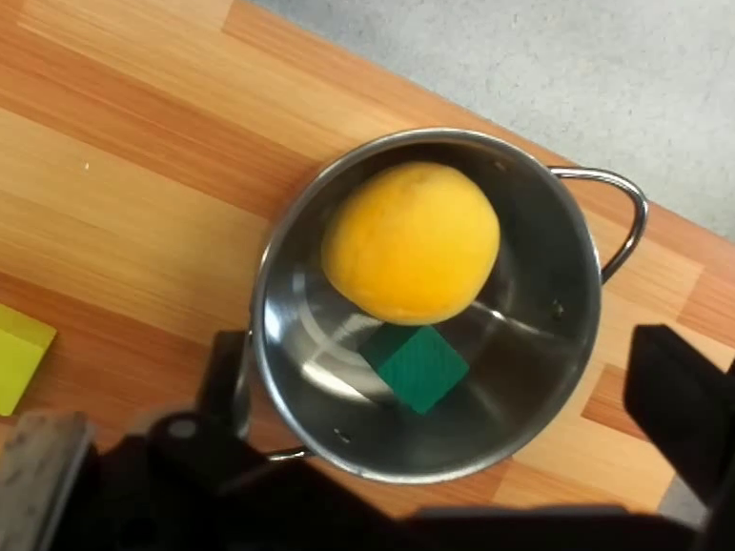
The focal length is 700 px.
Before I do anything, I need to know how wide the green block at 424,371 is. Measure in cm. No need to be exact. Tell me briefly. The green block at 424,371: about 4 cm.
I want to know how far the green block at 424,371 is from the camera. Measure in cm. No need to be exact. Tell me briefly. Approximately 28 cm.
